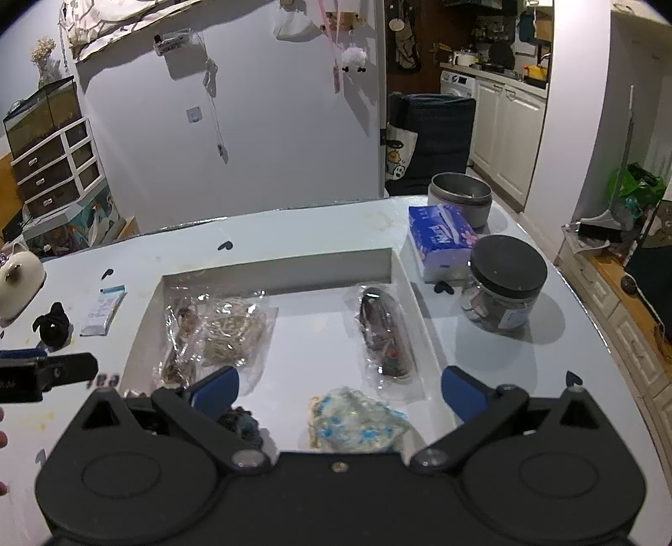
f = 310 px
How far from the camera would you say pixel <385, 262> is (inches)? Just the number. 15.7
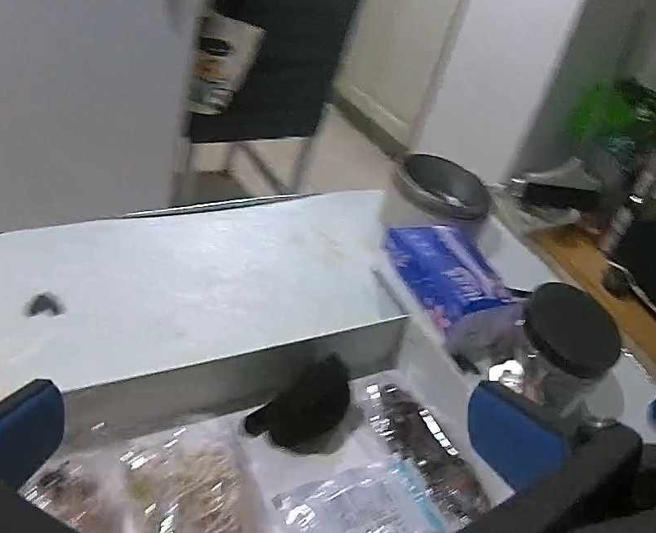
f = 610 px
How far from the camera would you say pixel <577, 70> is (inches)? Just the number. 65.9
